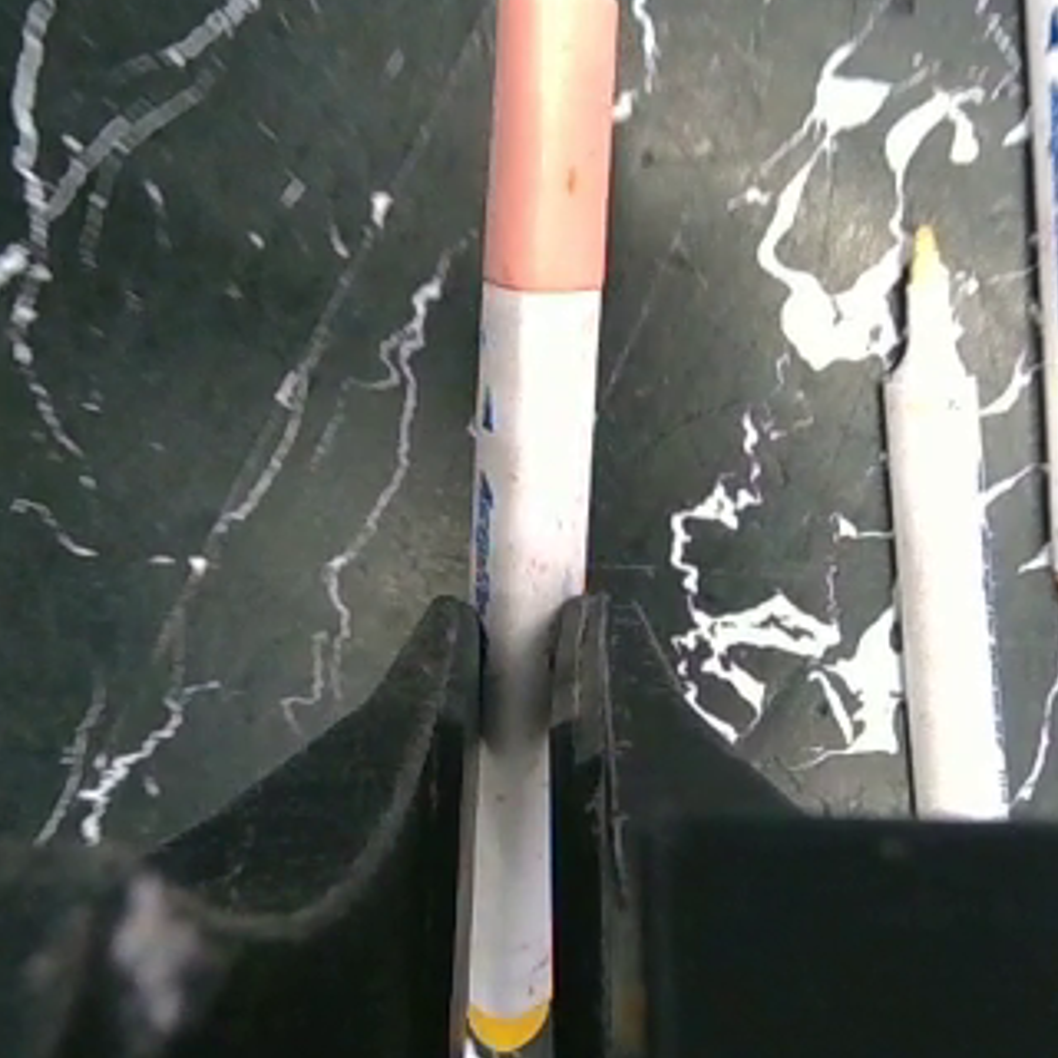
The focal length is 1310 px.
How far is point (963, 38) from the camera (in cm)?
17.5
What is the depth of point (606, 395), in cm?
18.5
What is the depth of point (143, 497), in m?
0.191
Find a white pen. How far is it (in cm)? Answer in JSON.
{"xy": [927, 398], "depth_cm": 17.6}
